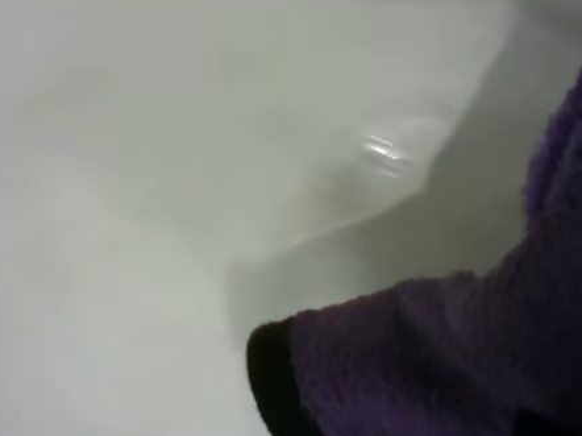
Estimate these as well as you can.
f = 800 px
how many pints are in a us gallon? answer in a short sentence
there are 8 pints in a us gallon.
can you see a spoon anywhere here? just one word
no
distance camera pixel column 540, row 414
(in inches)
4.2 inches
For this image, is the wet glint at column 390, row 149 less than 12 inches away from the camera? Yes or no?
Yes
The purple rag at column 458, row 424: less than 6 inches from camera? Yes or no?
Yes
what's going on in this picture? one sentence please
a fuzzy purple cloth with a dark edge is in front of a smooth white surface that has a shiny glint on it.
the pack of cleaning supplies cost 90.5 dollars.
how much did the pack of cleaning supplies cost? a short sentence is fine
it cost 90.5 dollars.
